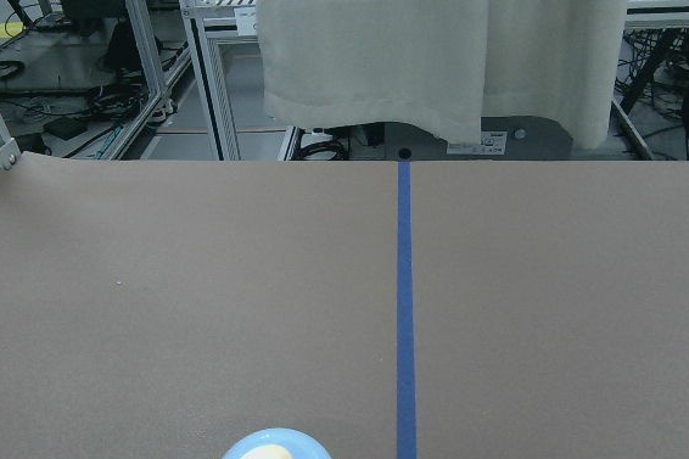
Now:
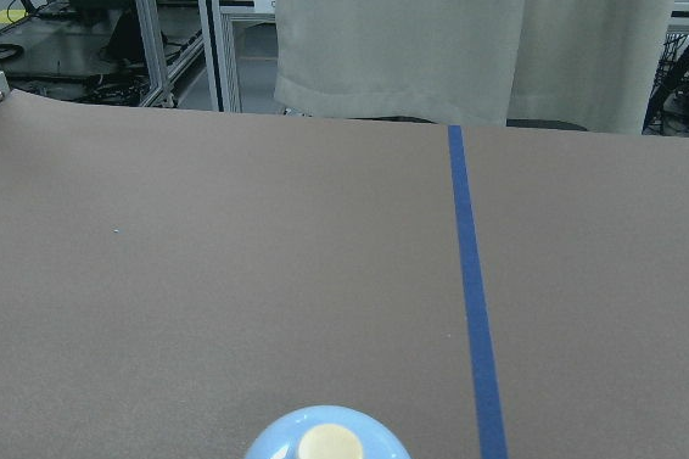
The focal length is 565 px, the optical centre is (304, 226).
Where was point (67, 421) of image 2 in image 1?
[88, 447]
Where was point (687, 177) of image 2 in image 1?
[598, 200]
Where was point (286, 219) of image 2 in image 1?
[257, 262]
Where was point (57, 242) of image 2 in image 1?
[71, 295]
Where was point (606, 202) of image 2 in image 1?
[525, 230]
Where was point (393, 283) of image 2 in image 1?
[341, 315]
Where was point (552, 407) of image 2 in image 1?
[455, 414]
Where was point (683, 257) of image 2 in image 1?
[580, 278]
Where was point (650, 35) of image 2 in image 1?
[608, 35]
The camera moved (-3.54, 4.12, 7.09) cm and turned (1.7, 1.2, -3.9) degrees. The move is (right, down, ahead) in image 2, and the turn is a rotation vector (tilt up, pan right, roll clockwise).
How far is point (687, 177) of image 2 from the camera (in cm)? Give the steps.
In image 1: (598, 200)
Lens distortion: small
Without the rotation = (598, 200) rotated by (-1.7, -1.2, 3.9) degrees = (584, 236)
Parallax in x = 584 - 687 = -103 px
Pixels from centre = 584 - 304 = 280 px
Depth = (focal length * move right - pixels from centre * move ahead) / parallax = (565 * (-3.54) - 280 * 7.09) / (-103) = (-2000.1 - 1985.2) / (-103) = -3985.3 / (-103) = 38.7 cm
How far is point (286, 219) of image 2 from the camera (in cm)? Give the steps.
In image 1: (257, 262)
Lens distortion: small
Without the rotation = (257, 262) rotated by (-1.7, -1.2, 3.9) degrees = (242, 275)
Parallax in y = 275 - 219 = 56 px
Pixels from centre = 275 - 226 = 49 px
Depth = (focal length * move down - pixels from centre * move ahead) / parallax = (565 * 4.12 - 49 * 7.09) / 56 = (2327.8 - 347.41) / 56 = 1980.39 / 56 = 35.4 cm
